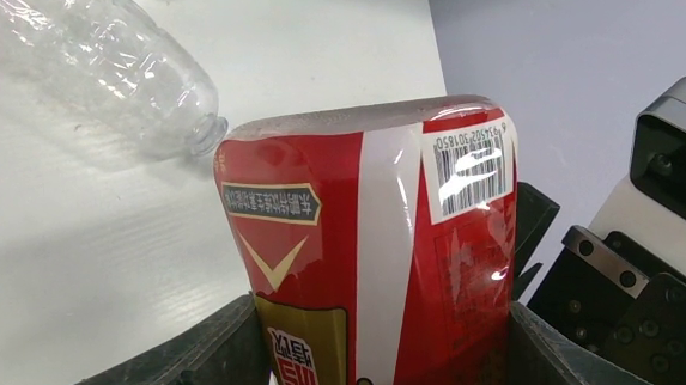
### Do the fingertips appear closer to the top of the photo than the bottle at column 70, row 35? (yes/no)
No.

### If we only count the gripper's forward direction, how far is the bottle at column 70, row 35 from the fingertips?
The bottle at column 70, row 35 is 16.7cm ahead.

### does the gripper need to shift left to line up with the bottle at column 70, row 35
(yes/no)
yes

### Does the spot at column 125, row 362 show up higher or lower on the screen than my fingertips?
The spot at column 125, row 362 is lower in the picture.

